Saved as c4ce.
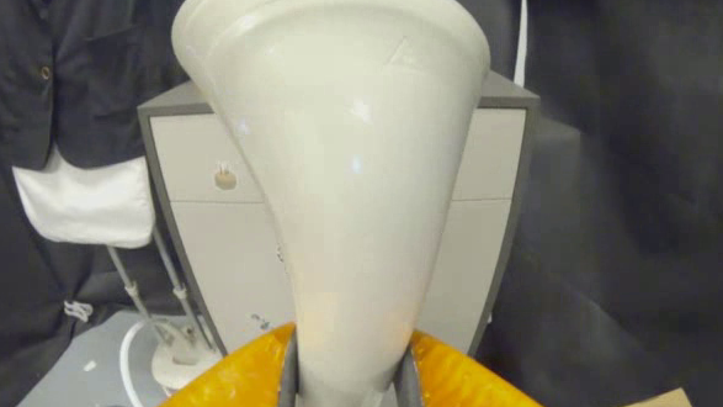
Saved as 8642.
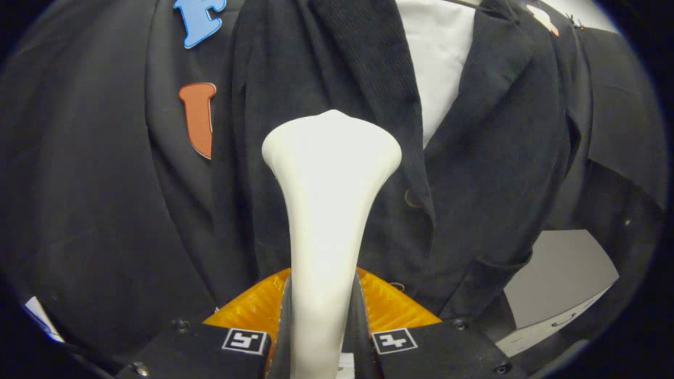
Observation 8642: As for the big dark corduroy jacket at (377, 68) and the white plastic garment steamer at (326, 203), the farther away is the big dark corduroy jacket.
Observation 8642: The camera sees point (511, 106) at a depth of 16.3cm.
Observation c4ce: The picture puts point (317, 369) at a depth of 10.7cm.
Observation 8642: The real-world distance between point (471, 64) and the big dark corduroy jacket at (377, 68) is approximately 9.1cm.
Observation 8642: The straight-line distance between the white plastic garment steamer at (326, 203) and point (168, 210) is 84.7cm.
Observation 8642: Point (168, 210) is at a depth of 70.0cm.
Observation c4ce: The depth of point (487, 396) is 9.2cm.
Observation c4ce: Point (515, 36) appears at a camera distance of 58.3cm.
